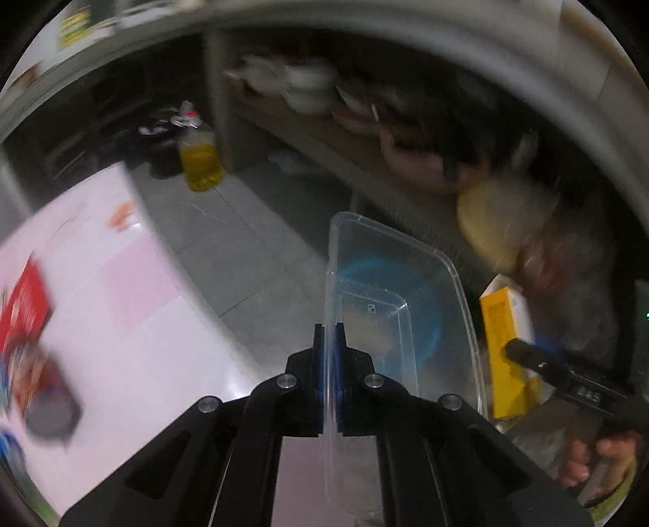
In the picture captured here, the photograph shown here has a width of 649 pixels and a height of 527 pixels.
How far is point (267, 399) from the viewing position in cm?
6.9

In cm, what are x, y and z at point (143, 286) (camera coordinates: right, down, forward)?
(-16.4, 1.3, 18.2)

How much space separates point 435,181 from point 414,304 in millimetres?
326

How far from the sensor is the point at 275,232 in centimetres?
82.7

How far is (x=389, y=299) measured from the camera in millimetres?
192

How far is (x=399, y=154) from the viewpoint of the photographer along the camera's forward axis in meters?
0.421

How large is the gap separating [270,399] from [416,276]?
5.78 inches

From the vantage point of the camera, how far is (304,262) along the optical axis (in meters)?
0.777

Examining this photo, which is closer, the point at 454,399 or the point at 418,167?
the point at 454,399

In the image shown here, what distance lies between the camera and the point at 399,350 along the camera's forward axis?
176mm

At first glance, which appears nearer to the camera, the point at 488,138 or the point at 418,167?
the point at 418,167

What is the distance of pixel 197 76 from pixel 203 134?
1.775ft

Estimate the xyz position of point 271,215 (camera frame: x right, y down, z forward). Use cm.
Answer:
(-19.1, -20.5, 86.6)

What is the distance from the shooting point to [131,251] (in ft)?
0.654

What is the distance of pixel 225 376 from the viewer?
0.156 m

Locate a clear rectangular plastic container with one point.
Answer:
[402, 300]

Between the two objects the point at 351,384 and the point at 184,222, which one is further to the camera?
the point at 184,222

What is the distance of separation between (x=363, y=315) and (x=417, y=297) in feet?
0.154
